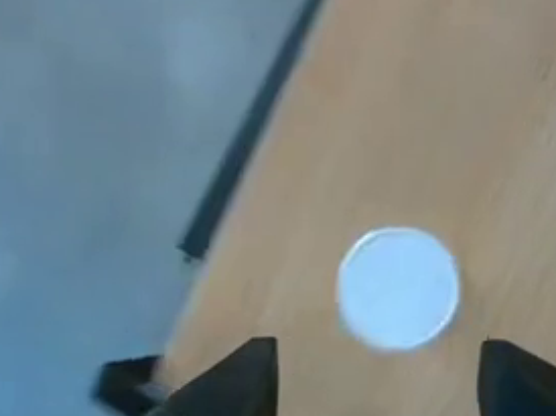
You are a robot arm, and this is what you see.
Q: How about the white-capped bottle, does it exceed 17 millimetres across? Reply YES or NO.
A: YES
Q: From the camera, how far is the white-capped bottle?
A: 198 millimetres
